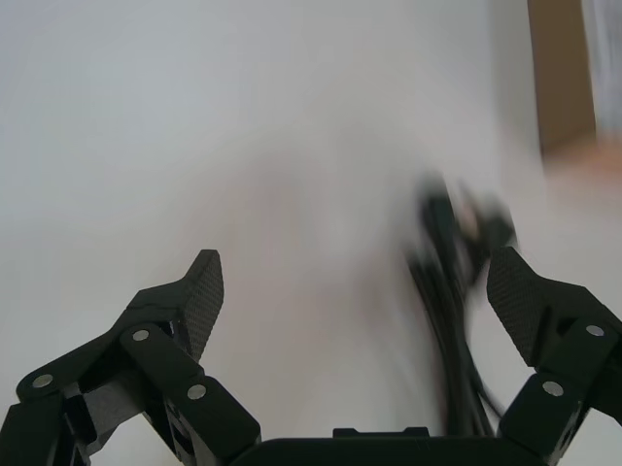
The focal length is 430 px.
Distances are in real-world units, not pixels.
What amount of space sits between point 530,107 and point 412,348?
0.718 feet

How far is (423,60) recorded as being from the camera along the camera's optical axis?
11.91 inches

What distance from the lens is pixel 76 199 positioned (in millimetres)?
204

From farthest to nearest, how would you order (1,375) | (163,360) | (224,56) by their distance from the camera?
(224,56) → (1,375) → (163,360)

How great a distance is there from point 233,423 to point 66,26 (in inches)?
9.16

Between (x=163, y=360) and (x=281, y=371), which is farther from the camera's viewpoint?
(x=281, y=371)

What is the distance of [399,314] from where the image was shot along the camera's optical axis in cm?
24.6

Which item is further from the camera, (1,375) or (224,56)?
(224,56)

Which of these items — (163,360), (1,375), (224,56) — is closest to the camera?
(163,360)

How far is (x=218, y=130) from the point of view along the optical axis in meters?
0.236

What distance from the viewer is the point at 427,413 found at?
0.775 feet

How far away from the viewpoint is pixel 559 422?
0.069 meters

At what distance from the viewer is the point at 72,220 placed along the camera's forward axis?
20.1 cm

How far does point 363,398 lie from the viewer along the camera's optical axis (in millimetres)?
226

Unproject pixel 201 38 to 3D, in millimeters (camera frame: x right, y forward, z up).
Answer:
(-63, 247, 112)

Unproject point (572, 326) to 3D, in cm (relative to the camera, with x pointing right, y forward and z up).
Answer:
(6.1, 9.5, -2.2)

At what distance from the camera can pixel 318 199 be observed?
0.808ft

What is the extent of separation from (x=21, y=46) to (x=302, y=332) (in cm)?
19.9

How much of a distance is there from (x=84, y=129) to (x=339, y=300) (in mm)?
157

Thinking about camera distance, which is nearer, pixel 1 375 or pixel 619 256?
pixel 1 375

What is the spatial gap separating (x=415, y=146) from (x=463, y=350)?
0.135m

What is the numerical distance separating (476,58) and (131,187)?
26.7 centimetres

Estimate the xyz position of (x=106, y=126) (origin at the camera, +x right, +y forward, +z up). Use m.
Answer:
(-0.102, 0.216, 0.053)
